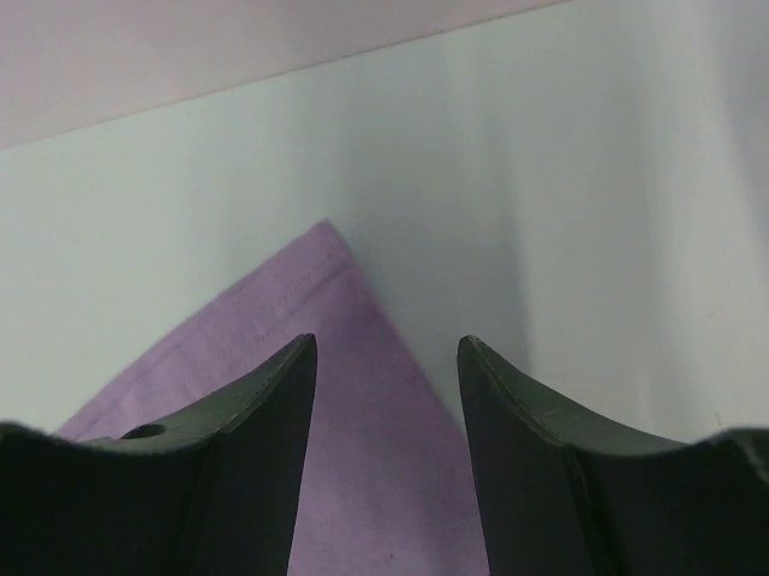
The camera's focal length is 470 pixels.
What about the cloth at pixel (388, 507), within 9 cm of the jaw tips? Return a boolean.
True
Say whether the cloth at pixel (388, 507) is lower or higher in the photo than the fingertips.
Lower
